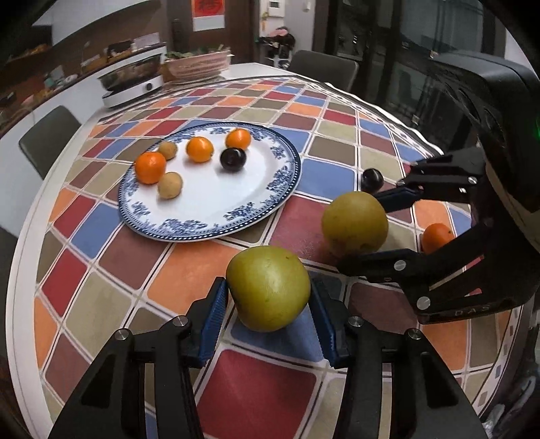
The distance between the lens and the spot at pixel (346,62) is 21 inches.
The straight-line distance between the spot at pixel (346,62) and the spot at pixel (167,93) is 25 inches.
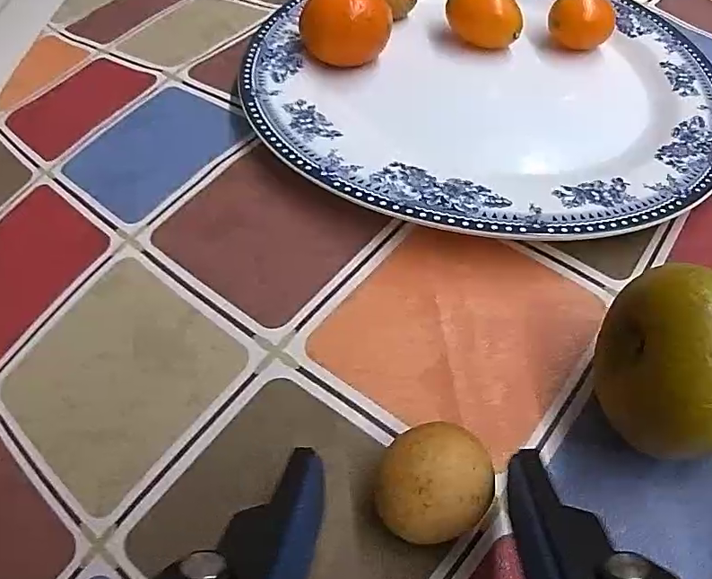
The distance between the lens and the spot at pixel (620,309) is 5 inches.
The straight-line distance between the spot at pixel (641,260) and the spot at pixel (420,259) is 3 inches.
